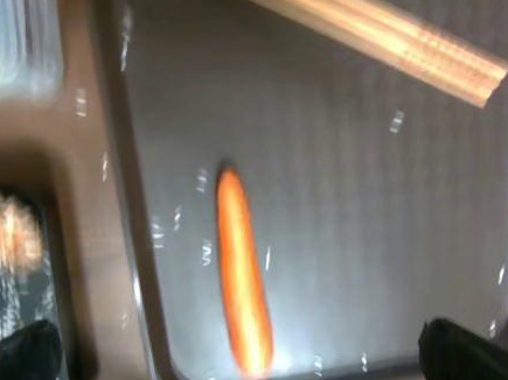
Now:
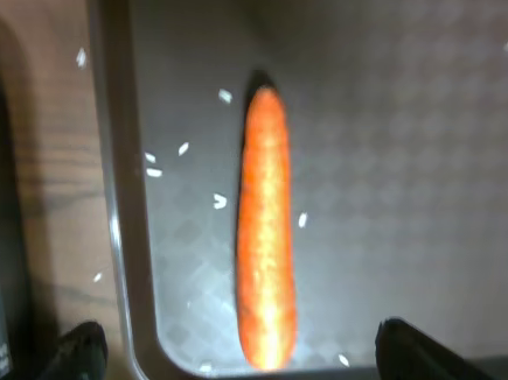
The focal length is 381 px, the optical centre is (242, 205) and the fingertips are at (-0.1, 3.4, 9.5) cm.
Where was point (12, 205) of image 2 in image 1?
[64, 272]
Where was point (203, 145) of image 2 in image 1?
[191, 212]
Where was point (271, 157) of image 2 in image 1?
[236, 217]
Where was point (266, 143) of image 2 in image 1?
[232, 207]
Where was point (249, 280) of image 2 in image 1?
[232, 305]
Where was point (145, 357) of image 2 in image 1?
[164, 375]
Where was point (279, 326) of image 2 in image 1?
[257, 337]
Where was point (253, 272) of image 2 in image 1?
[234, 299]
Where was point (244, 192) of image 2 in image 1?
[222, 243]
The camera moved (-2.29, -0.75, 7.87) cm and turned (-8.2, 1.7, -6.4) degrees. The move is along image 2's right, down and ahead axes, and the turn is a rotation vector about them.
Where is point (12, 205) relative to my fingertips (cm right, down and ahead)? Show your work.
In image 1: (64, 272)
Lens distortion: small
With the camera's turn undone = (64, 272) rotated by (8.2, -1.7, 6.4) degrees = (49, 197)
Shift in x = 49 - 12 = 37 px
Pixels from centre = 49 - 242 = -193 px
Depth = (focal length * move right - pixels from centre * move ahead) / shift = (381 * (-2.29) - (-193) * 7.87) / 37 = (-872.49 - (-1518.91)) / 37 = 646.42 / 37 = 17.5 cm
Right of the camera = (x - centre x) * depth / focal length = (12 - 242) * 17.5 / 381 = -10.6 cm
Down from the camera = (y - centre y) * depth / focal length = (205 - 205) * 17.5 / 381 = 0.0 cm
From the fingertips = (right, down, depth) - fingertips = (-10.6, 0.0, 17.5) - (-0.1, 3.4, 9.5) = (-10.5, -3.4, 8.0) cm
Between the fingers? no
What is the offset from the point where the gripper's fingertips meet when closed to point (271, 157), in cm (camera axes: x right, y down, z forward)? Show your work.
In image 1: (236, 217)
Lens distortion: small
With the camera's turn undone = (236, 217) rotated by (8.2, -1.7, 6.4) degrees = (226, 161)
Shift in x = 226 - 271 = -45 px
Pixels from centre = 226 - 242 = -16 px
Depth = (focal length * move right - pixels from centre * move ahead) / shift = (381 * (-2.29) - (-16) * 7.87) / (-45) = (-872.49 - (-125.92)) / (-45) = -746.57 / (-45) = 16.6 cm
Right of the camera = (x - centre x) * depth / focal length = (271 - 242) * 16.6 / 381 = 1.3 cm
Down from the camera = (y - centre y) * depth / focal length = (157 - 205) * 16.6 / 381 = -2.1 cm
From the fingertips = (right, down, depth) - fingertips = (1.3, -2.1, 16.6) - (-0.1, 3.4, 9.5) = (1.4, -5.5, 7.1) cm
Between the fingers? no
